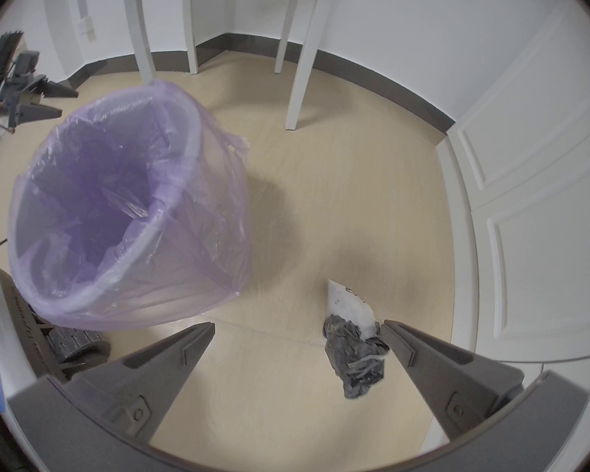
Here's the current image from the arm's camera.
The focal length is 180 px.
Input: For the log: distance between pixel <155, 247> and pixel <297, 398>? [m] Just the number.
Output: 0.346
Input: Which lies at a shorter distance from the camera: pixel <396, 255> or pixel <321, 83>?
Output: pixel <396, 255>
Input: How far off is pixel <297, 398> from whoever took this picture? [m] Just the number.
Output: 0.261
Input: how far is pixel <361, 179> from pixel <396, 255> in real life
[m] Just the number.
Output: 0.213
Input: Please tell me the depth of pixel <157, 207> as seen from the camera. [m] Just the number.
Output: 0.090
